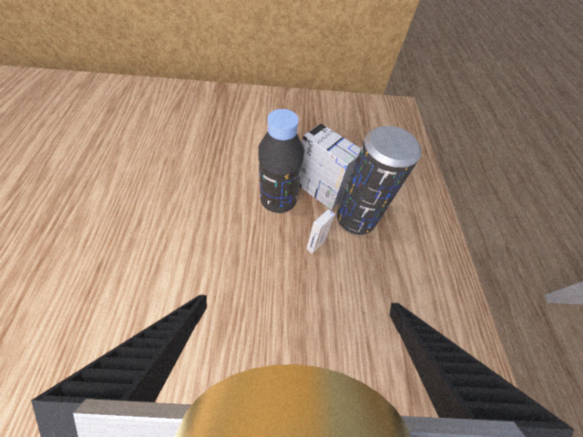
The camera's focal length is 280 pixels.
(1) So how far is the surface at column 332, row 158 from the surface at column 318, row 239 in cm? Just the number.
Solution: 9
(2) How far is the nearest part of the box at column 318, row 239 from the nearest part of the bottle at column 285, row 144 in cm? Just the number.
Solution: 5
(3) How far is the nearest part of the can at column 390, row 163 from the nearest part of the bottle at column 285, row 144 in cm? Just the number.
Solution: 6
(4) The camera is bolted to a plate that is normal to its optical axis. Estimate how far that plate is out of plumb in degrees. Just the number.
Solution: 58
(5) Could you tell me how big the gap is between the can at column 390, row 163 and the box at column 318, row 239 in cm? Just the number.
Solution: 3
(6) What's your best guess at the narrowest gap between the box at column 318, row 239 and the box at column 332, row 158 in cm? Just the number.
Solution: 5
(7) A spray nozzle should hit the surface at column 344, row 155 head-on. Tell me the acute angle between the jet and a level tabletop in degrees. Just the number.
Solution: 90
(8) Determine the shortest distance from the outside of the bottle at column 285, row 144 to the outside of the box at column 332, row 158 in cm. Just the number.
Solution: 1
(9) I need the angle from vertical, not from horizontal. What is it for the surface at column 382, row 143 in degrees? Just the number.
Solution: 90
